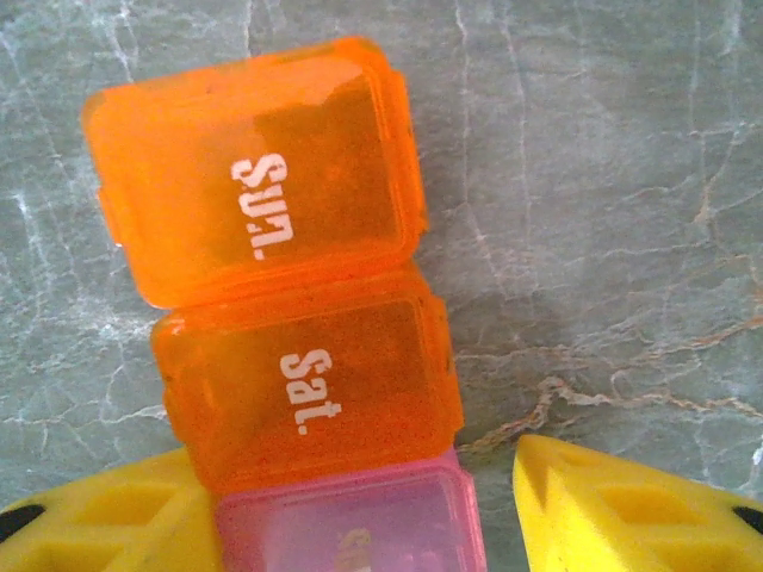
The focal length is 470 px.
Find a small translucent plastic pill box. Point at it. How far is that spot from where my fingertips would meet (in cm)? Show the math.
Where the fingertips would meet: at (388, 457), depth ≈ 9.3 cm
Small translucent plastic pill box: at (407, 517), depth ≈ 7.4 cm
Forward = object depth − fingertip depth = 7.4 − 9.3 = -1.9 cm
Right of the fingertips ≈ 0.3 cm
Down from the fingertips ≈ 0.2 cm
Total distance = √(forward² + right² + down²) = √((-1.9)² + 0.3² + 0.2²) = 1.9 cm
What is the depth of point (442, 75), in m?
0.08
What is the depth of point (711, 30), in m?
0.08
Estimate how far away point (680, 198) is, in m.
0.08
